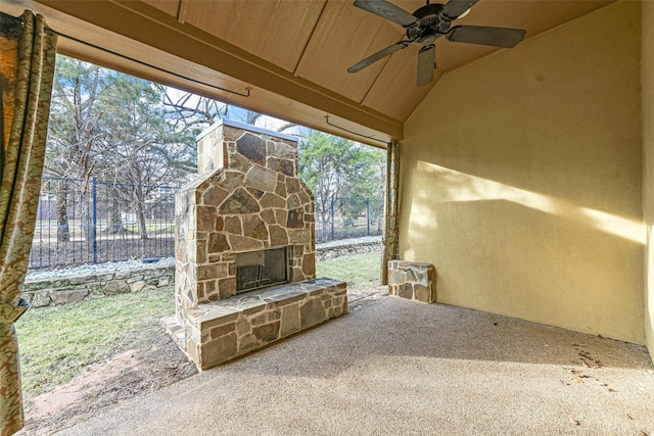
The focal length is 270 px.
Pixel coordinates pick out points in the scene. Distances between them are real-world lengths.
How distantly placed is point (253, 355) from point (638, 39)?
190 inches

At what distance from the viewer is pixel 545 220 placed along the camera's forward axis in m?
3.17

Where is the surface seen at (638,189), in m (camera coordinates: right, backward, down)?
(3.05, -2.64, -0.28)

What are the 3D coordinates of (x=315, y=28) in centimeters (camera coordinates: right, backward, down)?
(-12, -266, -188)

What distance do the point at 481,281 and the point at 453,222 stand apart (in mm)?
881

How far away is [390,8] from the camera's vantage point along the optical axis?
5.60 feet

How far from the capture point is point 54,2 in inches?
64.9

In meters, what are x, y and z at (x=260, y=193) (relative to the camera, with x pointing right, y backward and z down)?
(-0.79, -3.18, -0.29)

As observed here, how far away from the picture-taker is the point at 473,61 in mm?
3699

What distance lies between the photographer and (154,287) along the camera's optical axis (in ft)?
14.4

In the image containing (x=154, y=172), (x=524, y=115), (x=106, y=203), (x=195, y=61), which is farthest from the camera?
(x=154, y=172)

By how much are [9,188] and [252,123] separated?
24.2ft

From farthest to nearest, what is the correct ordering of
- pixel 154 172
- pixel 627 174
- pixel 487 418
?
1. pixel 154 172
2. pixel 627 174
3. pixel 487 418

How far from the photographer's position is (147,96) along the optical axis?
19.5 feet

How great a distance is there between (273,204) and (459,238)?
265 cm

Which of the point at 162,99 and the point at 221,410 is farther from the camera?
the point at 162,99

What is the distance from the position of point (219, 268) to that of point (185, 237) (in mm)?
503

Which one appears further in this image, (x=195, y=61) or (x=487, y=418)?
(x=195, y=61)

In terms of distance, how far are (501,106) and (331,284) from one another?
316 centimetres

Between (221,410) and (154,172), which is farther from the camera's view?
(154,172)

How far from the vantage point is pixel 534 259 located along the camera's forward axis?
10.6 ft

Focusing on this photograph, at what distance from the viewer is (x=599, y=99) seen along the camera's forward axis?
282 cm

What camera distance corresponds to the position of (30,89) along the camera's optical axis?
62.8 inches
